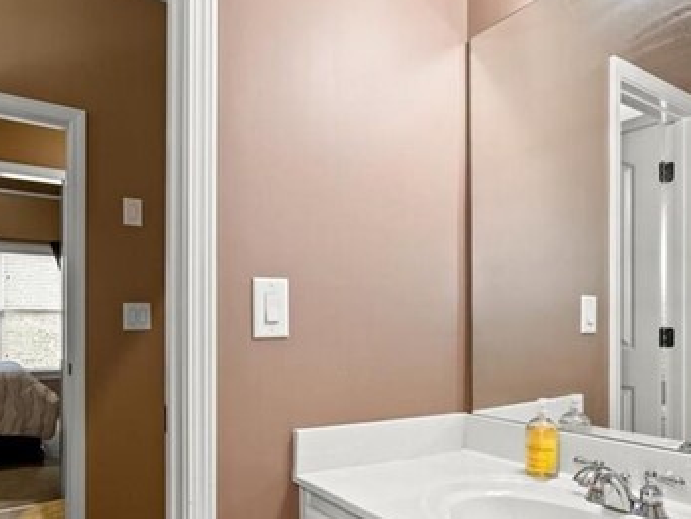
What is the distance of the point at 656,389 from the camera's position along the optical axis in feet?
4.05

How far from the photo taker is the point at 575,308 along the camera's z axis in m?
1.42

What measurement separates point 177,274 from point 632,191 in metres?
0.99

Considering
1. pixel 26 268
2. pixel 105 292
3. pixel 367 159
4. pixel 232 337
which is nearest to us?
pixel 232 337

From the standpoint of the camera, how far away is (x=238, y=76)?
131cm

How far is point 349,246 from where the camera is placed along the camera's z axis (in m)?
1.42

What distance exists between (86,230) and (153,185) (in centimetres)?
42

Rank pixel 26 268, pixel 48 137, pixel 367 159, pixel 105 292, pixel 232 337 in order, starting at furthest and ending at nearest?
pixel 26 268 > pixel 48 137 > pixel 105 292 > pixel 367 159 > pixel 232 337

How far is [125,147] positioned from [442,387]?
7.13 ft

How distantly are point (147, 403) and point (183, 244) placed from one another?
2030mm

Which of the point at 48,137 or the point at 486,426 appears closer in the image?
the point at 486,426

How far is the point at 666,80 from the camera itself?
128cm

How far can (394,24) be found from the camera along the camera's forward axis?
1558mm

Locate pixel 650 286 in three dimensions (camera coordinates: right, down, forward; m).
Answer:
(0.64, 0.06, 1.27)

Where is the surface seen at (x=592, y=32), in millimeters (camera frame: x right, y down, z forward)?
(560, -508, 1422)

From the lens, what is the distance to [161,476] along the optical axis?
2.96m

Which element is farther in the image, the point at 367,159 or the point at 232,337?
the point at 367,159

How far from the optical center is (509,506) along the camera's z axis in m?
1.20

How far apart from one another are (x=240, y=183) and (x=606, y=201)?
82cm

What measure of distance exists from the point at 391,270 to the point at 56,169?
334cm

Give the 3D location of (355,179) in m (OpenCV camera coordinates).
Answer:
(0.02, -0.19, 1.44)

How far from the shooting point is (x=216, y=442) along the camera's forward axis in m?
1.20

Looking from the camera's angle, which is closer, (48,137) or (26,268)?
(48,137)
